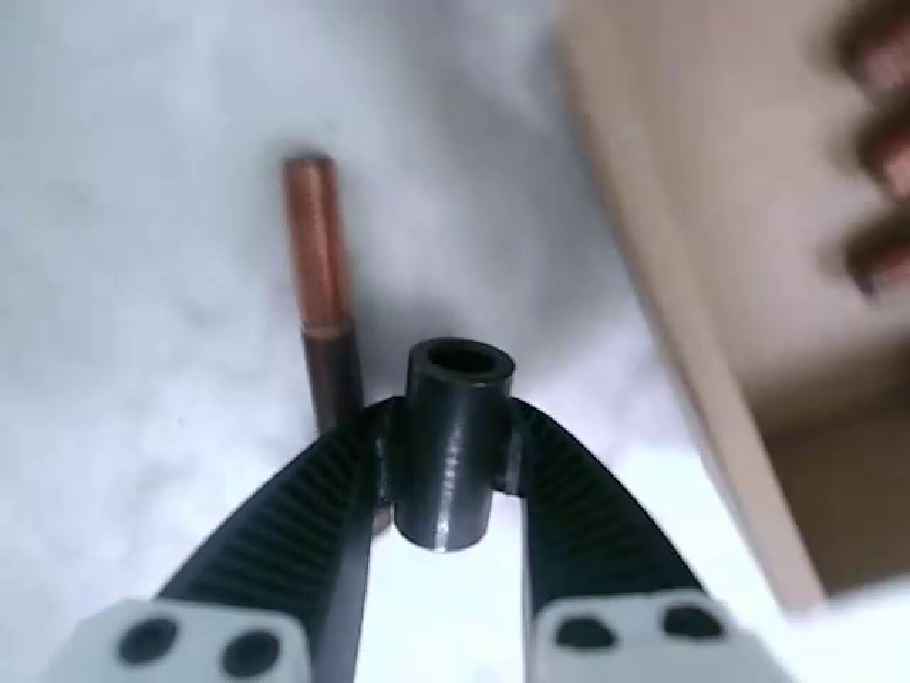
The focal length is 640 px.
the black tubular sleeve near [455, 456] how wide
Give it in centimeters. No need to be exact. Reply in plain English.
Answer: Width-wise, the black tubular sleeve near [455, 456] comes in at 2cm.
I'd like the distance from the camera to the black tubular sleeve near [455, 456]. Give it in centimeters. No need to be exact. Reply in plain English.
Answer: The depth of the black tubular sleeve near [455, 456] is 11cm.
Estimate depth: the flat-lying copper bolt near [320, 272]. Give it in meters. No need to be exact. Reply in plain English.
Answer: From where the picture was taken, the flat-lying copper bolt near [320, 272] is about 0.11m away.
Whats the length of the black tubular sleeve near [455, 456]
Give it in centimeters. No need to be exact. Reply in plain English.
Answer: From one end to the other, the black tubular sleeve near [455, 456] is roughly 4cm.
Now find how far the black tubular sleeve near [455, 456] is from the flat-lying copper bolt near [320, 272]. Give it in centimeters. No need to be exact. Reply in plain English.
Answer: Going straight from the flat-lying copper bolt near [320, 272] to the black tubular sleeve near [455, 456] covers 4cm.
